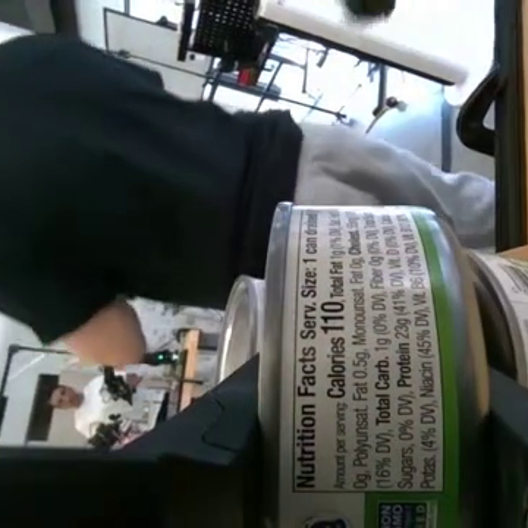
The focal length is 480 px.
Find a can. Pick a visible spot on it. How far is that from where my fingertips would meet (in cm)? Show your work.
Where the fingertips would meet: at (362, 351), depth: about 11.0 cm
Can: at (374, 390), depth: about 6.9 cm
Forward = object depth - fingertip depth = 6.9 - 11.0 = -4.1 cm
Right of the fingertips: about -0.2 cm
Down from the fingertips: about -0.1 cm
Distance = sqrt(forward^2 + right^2 + down^2) = sqrt((-4.1)^2 + (-0.2)^2 + (-0.1)^2) = 4.1 cm
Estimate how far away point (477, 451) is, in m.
0.068
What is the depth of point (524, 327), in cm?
10.6
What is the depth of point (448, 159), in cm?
205.8
